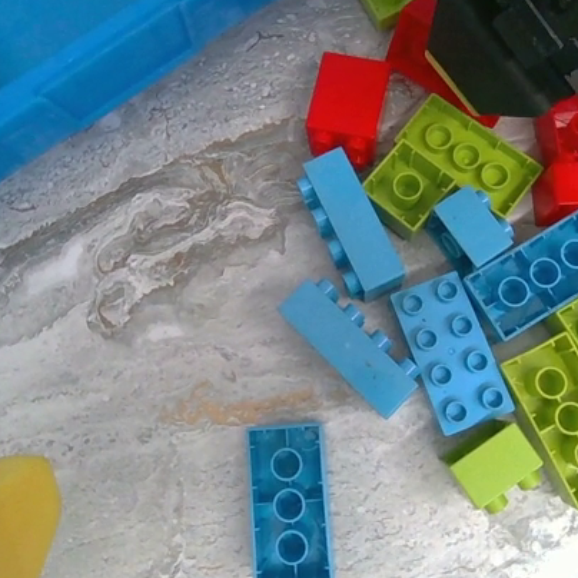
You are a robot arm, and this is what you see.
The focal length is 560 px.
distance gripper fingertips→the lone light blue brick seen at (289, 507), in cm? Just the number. 15
